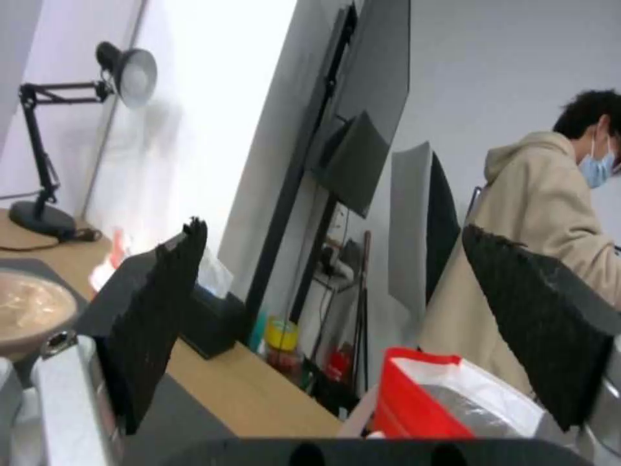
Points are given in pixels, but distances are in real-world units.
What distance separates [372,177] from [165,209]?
881mm

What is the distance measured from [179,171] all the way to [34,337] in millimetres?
586

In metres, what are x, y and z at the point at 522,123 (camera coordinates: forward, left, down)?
(2.458, -1.679, -0.646)

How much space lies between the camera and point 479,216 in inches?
41.04

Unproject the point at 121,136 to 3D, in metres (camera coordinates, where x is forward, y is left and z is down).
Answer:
(1.046, 0.631, -0.240)

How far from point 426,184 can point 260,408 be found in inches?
46.24

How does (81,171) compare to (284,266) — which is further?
(284,266)

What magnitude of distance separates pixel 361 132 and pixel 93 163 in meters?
0.91

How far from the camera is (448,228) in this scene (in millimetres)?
1703

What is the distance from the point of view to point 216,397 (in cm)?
64.5

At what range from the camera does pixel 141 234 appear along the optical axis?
1.00m

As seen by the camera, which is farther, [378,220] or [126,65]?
[378,220]

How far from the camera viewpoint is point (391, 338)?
2747mm

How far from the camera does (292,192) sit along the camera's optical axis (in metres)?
0.98

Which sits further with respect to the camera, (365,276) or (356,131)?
(365,276)

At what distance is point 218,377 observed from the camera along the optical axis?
698mm

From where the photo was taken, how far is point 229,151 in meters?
0.91

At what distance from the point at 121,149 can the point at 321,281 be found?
3.747 ft

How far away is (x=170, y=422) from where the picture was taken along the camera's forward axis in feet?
1.75

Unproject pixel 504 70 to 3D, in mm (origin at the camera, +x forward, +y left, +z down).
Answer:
(2528, -1574, -984)

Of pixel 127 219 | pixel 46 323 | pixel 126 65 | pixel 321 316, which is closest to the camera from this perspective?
pixel 46 323

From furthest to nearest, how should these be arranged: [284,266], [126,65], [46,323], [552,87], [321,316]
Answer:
1. [552,87]
2. [321,316]
3. [284,266]
4. [126,65]
5. [46,323]

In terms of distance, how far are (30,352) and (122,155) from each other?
69.8 cm
